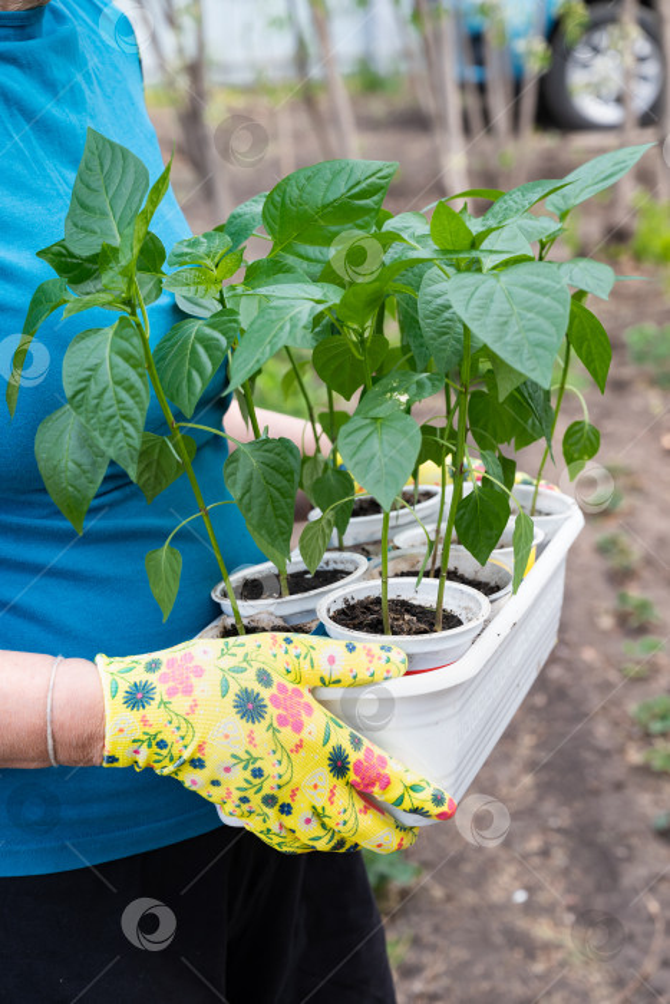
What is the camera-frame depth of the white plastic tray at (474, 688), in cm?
155.5
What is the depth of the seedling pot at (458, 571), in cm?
166.1
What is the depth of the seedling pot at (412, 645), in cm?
157.1
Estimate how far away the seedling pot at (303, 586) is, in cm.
161.6
